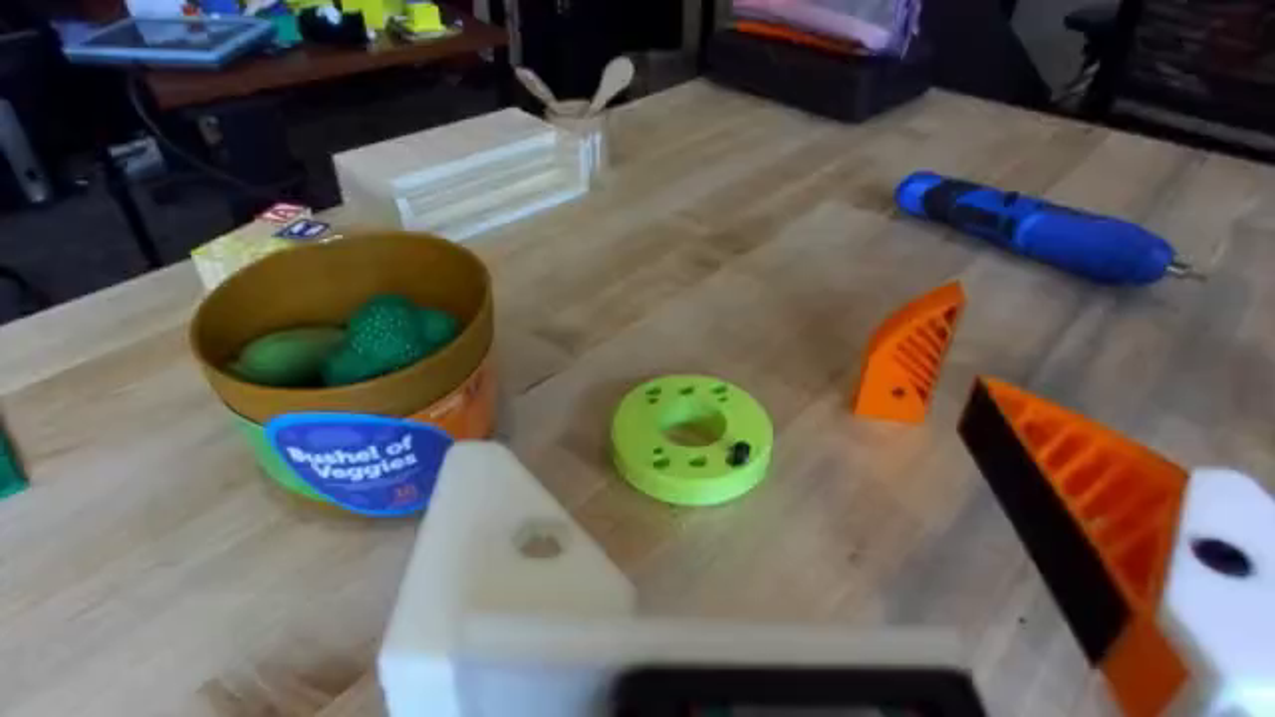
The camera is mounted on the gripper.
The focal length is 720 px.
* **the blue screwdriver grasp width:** 4.3 cm
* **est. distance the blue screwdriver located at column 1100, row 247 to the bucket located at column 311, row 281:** 53.7 cm
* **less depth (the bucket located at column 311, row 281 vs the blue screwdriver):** the bucket
